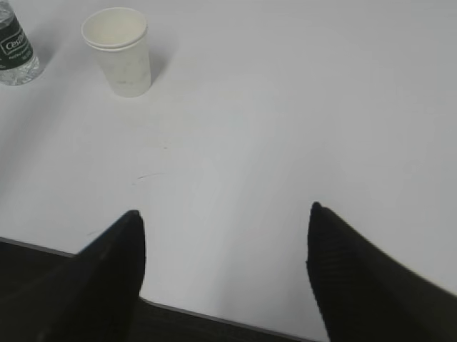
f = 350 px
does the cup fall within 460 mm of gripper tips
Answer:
Yes
